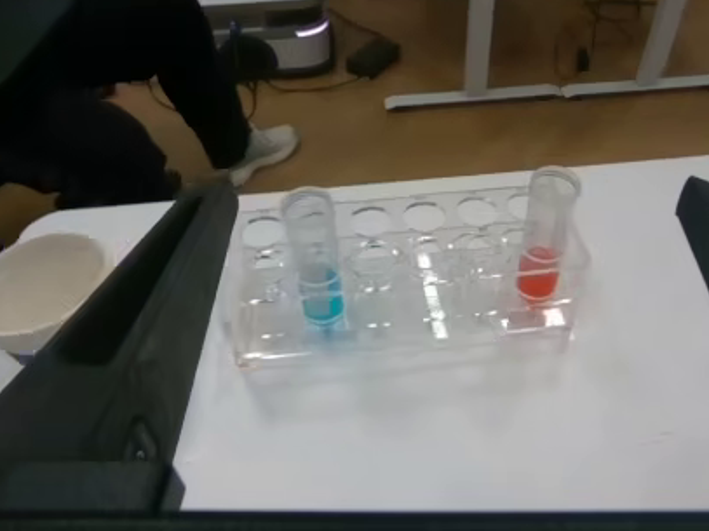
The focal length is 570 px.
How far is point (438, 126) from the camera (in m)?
1.789
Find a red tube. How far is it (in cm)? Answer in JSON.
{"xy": [544, 244], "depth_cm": 35.3}
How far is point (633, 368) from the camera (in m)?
0.377
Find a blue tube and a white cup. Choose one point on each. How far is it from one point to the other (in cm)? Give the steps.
Blue tube: pixel (316, 260), depth ≈ 33.4 cm
White cup: pixel (32, 288), depth ≈ 33.0 cm
Offset across the image ≈ 16.9 cm
Depth offset = 33.4 − 33.0 = 0.4 cm
Straight-line distance = √(offset across the image² + depth offset²) = √(16.9² + 0.4²) = 16.9 cm
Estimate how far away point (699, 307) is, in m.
0.412
